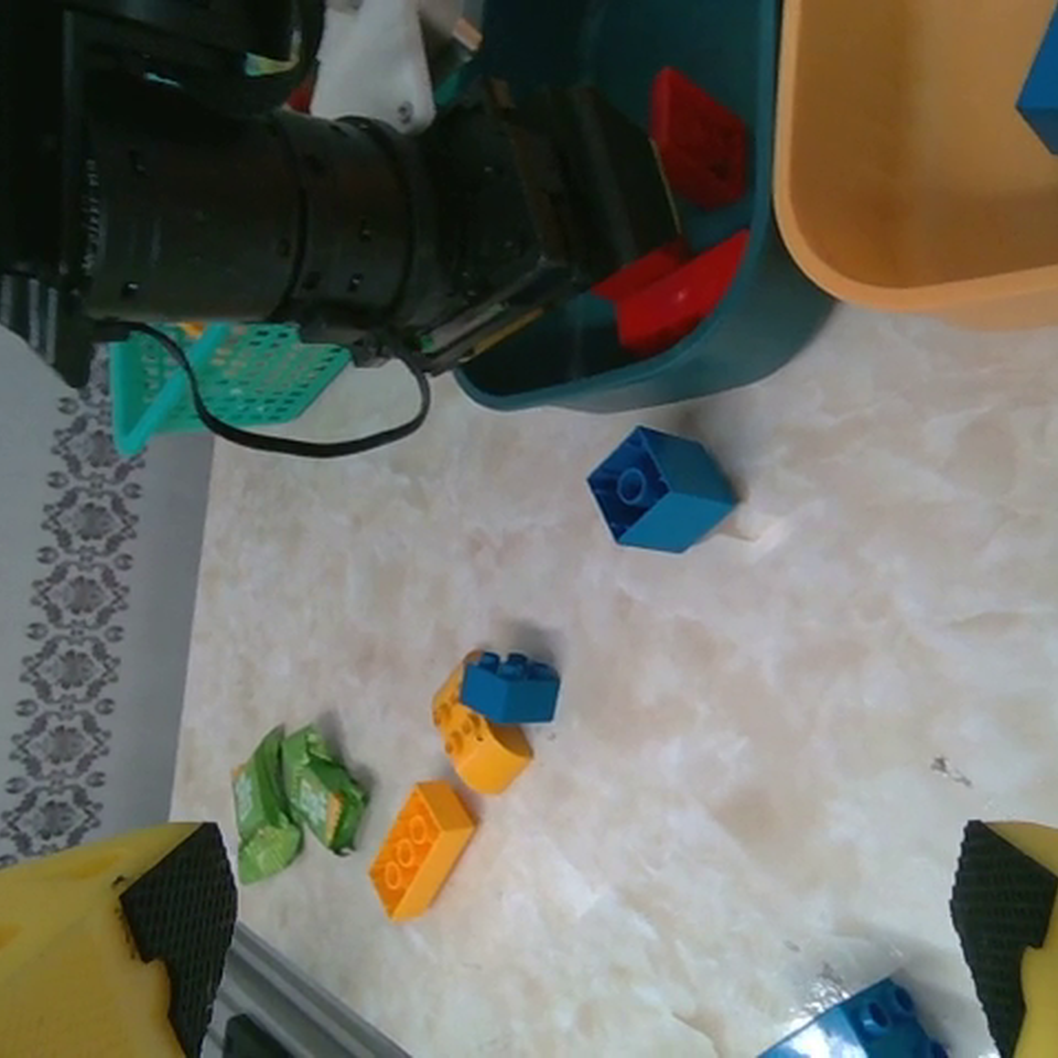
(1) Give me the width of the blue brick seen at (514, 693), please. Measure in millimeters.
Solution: 28 mm
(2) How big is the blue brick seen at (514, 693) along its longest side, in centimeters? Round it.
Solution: 4 cm
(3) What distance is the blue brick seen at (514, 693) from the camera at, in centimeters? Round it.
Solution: 37 cm
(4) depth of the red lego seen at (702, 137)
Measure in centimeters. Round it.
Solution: 32 cm
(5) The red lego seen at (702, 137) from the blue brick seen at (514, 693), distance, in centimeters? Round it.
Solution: 23 cm
